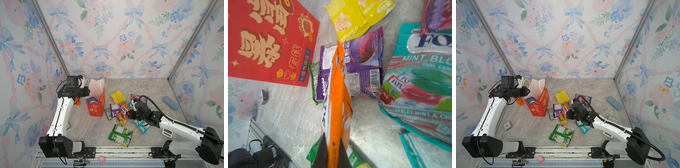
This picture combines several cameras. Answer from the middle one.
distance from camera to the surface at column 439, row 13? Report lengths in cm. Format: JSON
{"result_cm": 14.1}
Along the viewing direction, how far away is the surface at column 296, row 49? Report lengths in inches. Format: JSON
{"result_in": 9.5}
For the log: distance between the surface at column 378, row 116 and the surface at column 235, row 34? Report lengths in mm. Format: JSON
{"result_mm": 285}
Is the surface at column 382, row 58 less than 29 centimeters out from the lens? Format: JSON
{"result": true}
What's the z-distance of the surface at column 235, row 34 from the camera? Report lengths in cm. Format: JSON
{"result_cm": 13.5}
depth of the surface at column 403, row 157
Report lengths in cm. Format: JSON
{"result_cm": 17.4}
